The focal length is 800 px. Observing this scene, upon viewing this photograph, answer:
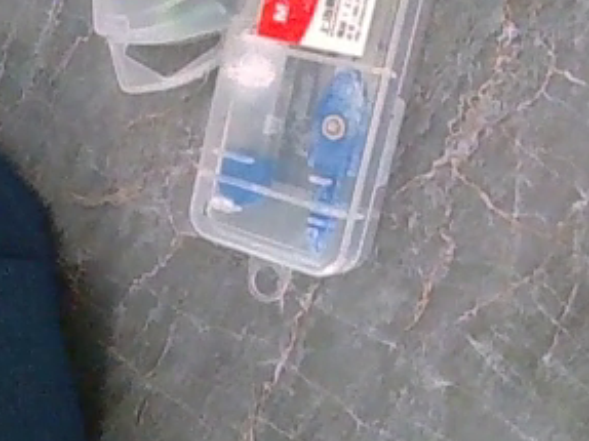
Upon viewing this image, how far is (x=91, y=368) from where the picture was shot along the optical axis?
0.227m

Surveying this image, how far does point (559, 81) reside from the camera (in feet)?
0.534

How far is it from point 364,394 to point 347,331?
0.015 meters

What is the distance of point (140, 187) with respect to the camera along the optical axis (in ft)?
0.710

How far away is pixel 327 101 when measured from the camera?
171 millimetres

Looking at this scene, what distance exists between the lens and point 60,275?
0.232 metres

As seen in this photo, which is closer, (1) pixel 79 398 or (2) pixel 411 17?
(2) pixel 411 17

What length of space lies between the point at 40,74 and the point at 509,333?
15.1 cm

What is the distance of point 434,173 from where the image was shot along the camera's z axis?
17.6cm

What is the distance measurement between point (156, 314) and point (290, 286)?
0.042 metres

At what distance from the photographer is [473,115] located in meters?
0.172

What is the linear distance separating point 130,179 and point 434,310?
0.091 metres

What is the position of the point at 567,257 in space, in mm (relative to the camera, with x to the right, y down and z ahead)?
(56, 8, 163)

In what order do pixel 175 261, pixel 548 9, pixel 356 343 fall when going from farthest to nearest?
pixel 175 261 → pixel 356 343 → pixel 548 9

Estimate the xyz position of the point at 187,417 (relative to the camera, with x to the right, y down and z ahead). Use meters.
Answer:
(-0.028, 0.052, 0.210)

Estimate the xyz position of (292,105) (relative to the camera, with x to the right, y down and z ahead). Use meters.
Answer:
(0.000, -0.025, 0.175)

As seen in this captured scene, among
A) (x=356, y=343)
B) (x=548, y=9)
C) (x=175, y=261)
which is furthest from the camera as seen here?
(x=175, y=261)

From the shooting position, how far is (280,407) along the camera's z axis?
0.197 meters

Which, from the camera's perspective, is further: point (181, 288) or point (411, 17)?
point (181, 288)

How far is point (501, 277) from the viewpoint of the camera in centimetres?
16.9

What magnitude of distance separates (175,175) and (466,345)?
87mm

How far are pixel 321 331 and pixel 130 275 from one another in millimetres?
59

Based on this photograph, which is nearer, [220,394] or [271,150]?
[271,150]
